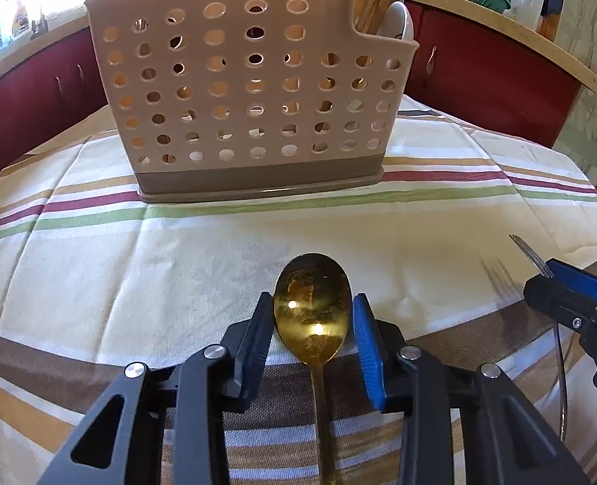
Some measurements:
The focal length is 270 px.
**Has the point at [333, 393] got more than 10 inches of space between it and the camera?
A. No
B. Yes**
A. No

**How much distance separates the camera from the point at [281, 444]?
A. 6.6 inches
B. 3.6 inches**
B. 3.6 inches

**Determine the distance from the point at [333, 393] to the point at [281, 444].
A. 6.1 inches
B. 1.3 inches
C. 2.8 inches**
B. 1.3 inches

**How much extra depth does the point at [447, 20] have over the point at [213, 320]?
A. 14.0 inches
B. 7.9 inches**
B. 7.9 inches

